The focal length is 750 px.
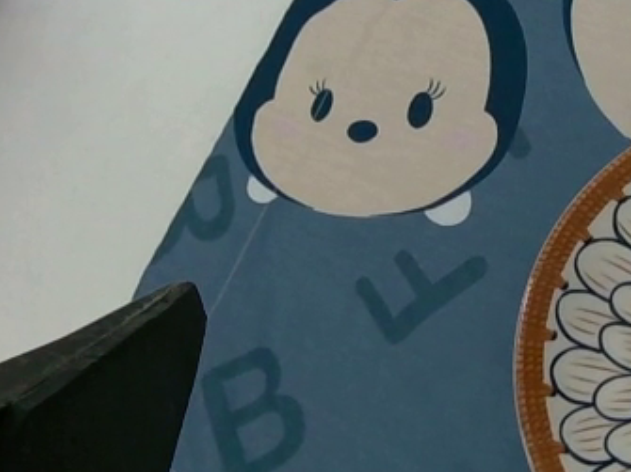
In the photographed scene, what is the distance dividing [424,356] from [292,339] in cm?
6.7

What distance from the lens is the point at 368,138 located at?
1.219ft

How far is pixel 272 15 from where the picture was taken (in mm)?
424

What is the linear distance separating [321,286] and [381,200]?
0.166 feet

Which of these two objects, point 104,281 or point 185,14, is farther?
point 185,14

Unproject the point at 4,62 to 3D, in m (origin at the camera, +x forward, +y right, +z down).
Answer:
(0.516, -0.205, -0.116)

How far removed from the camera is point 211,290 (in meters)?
0.39

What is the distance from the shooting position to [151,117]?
44.3 centimetres

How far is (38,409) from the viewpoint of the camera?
9.4cm

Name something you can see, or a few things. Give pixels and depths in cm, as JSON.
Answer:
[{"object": "mat", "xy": [366, 367], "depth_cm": 33.9}]

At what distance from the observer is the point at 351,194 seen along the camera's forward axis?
1.203 feet

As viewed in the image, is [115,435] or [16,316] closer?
[115,435]

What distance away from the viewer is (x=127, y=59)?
46.5 cm

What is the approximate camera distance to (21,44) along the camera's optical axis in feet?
1.69

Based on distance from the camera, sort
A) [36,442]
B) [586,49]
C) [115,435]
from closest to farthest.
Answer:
1. [36,442]
2. [115,435]
3. [586,49]

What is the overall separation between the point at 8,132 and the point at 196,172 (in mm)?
154

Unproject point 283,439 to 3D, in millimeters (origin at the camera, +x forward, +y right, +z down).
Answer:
(348, -14, 92)

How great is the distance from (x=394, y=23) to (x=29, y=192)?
0.24 meters
